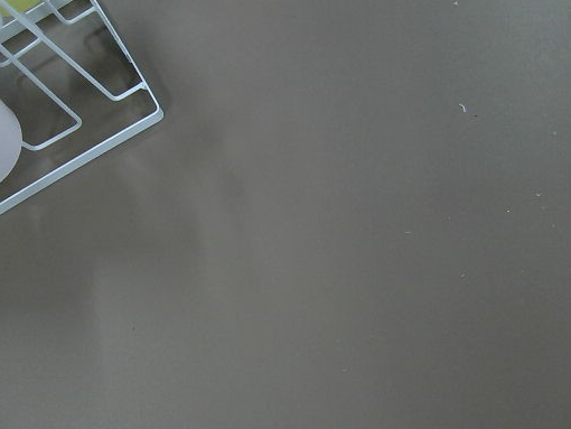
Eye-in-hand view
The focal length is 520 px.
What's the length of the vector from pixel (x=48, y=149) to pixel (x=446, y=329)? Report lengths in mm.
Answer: 328
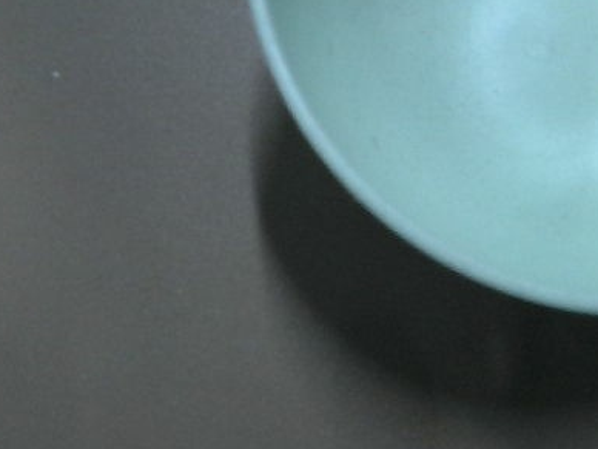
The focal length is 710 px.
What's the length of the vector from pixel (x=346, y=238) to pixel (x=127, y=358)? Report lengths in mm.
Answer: 61
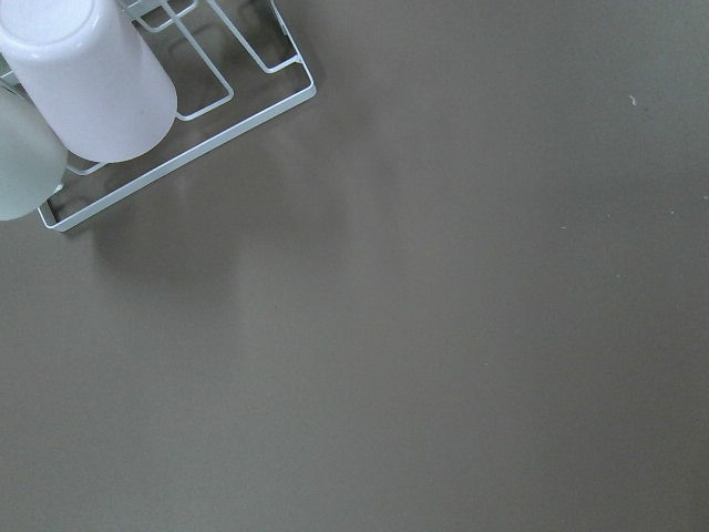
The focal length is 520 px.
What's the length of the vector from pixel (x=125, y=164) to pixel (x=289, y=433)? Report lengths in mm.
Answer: 238
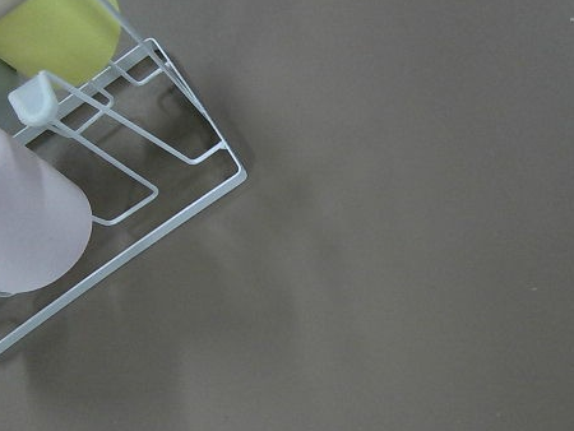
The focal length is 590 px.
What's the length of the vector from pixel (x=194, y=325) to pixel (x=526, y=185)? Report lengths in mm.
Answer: 239
